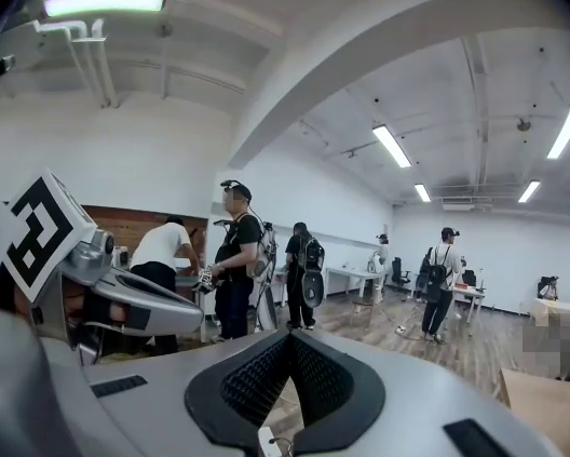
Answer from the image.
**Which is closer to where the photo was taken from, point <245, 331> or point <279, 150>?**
Point <245, 331>

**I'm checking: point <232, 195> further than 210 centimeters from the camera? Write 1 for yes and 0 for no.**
0

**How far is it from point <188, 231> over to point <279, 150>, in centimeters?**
189 centimeters

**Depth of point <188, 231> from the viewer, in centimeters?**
199 centimeters

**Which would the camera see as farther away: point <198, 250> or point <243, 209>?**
Point <198, 250>

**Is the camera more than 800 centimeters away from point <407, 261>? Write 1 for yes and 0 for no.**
0

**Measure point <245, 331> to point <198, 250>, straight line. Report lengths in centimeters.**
133 centimeters

